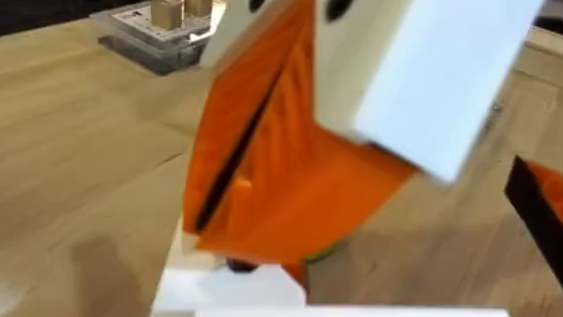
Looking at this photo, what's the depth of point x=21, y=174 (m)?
0.397 meters

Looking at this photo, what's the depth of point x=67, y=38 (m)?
0.600 meters

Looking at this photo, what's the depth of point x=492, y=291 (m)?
0.364 meters

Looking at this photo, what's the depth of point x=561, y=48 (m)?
0.835 meters

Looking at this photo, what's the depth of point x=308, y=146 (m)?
0.110 meters

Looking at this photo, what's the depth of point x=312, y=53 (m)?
0.118 meters

